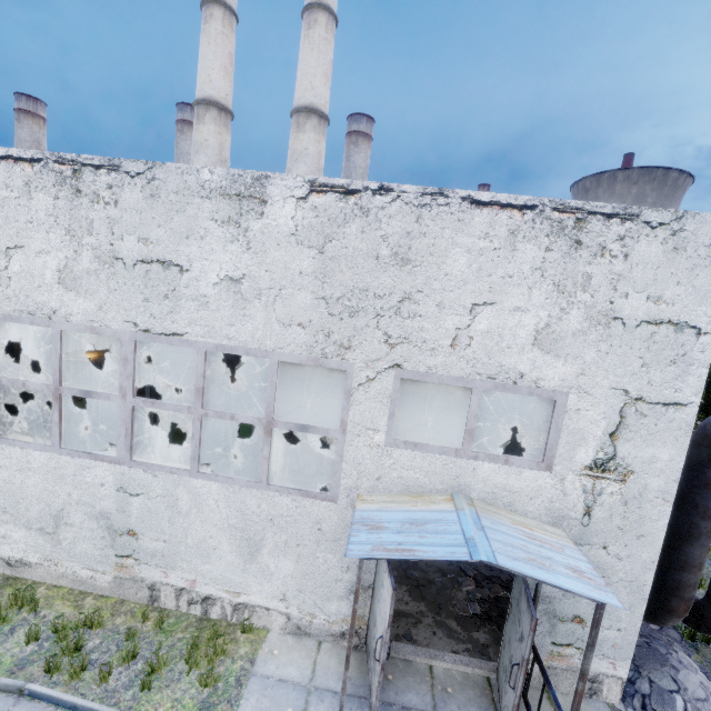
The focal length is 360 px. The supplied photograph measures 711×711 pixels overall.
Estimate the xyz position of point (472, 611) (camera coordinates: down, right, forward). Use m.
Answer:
(5.33, 2.44, 7.40)

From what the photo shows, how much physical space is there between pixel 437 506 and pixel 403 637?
3203 mm

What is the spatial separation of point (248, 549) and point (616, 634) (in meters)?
6.39

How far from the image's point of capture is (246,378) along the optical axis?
14.1 metres

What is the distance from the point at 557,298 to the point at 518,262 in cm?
79

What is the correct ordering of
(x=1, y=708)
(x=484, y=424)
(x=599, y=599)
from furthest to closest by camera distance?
(x=484, y=424) → (x=1, y=708) → (x=599, y=599)

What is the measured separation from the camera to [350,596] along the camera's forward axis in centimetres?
633

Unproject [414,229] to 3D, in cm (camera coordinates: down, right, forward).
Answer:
(-193, 91, 544)

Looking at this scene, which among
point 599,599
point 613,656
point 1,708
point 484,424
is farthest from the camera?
point 484,424

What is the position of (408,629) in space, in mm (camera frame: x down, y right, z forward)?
(5287, 1019, 6863)

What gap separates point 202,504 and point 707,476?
8620 mm

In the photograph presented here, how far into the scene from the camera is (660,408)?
538cm

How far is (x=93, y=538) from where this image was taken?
6762 millimetres

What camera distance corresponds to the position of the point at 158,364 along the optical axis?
12734mm

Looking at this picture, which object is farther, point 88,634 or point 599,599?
point 88,634

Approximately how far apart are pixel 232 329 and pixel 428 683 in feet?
22.4

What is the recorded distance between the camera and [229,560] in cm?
651

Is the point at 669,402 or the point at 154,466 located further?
the point at 154,466

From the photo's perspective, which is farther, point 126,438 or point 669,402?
point 126,438

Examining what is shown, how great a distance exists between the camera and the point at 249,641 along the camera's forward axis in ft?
20.8

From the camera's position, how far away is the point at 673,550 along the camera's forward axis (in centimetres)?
620

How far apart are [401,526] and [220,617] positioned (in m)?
4.37

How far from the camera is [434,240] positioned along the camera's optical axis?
17.8 ft
